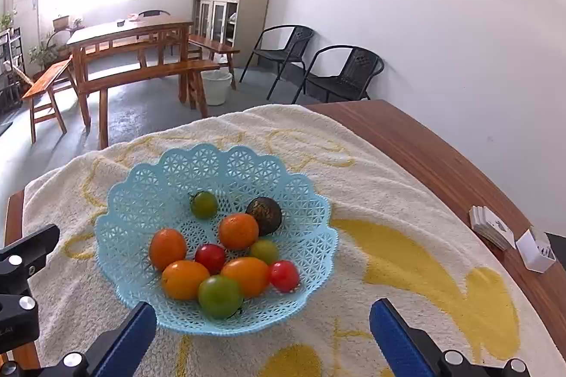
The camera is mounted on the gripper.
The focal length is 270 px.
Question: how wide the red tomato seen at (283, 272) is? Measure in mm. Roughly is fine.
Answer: 23 mm

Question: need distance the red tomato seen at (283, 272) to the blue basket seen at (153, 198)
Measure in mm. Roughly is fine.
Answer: 159 mm

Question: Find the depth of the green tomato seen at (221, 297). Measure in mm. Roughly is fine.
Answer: 188 mm

